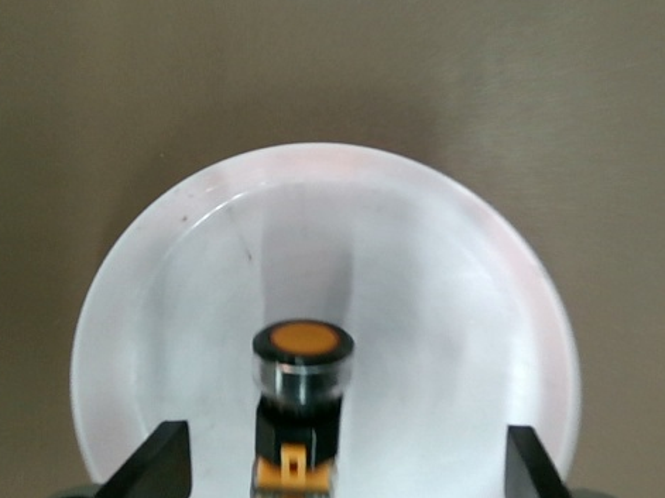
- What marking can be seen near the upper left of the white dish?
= Small dark specks
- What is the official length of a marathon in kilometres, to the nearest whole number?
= 42 kilometres
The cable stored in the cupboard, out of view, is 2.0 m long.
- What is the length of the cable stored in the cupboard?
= 2.0 m
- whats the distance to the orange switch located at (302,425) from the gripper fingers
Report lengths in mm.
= 20
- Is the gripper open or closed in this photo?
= The gripper is open.
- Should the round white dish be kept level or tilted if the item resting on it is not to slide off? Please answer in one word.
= Level
